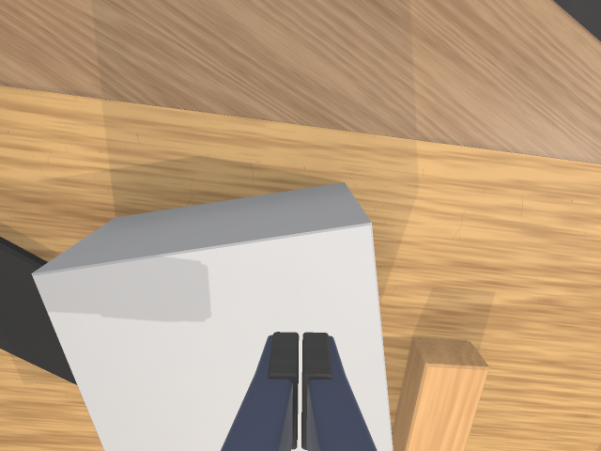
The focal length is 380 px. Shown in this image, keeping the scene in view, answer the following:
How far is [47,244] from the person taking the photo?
0.229 metres

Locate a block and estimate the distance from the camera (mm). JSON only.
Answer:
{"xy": [439, 396], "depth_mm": 237}

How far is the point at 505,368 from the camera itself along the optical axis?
10.53 inches

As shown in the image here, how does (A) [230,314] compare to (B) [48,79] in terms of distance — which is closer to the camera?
(A) [230,314]

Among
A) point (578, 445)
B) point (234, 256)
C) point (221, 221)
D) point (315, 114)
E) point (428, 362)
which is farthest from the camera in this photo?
point (578, 445)

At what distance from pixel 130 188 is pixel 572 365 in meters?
0.318

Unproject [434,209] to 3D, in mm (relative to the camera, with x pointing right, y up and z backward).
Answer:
(81, 9, -229)

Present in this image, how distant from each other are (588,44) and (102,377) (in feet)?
0.966

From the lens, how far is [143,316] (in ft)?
0.518

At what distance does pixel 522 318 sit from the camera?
0.255m

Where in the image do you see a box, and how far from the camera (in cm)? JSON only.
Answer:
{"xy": [210, 312], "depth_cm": 15.8}

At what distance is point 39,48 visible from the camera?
0.646ft

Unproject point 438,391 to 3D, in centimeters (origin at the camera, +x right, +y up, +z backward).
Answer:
(8.6, -10.3, -23.6)

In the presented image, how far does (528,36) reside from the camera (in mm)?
202

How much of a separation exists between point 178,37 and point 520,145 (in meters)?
0.199

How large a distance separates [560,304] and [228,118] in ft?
0.800

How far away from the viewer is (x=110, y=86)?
0.668 feet

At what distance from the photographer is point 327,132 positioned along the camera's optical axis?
213 mm
